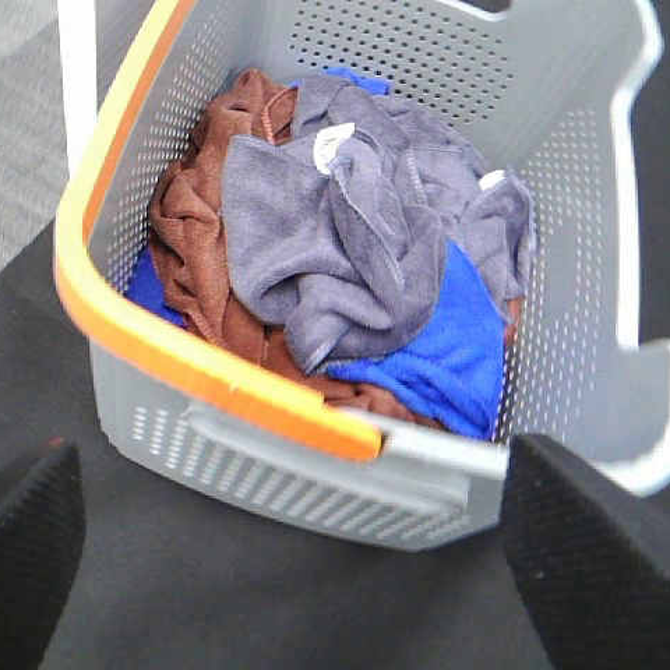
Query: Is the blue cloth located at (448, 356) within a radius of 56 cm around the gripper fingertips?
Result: Yes
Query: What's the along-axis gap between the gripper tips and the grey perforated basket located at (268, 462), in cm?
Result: 15.0 cm or so.
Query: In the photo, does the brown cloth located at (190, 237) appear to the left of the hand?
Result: Yes
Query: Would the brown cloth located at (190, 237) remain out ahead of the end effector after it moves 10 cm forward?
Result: Yes
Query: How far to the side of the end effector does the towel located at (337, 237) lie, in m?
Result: 0.030 m right, roughly.
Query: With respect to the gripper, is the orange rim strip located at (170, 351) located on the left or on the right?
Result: Left, I think.
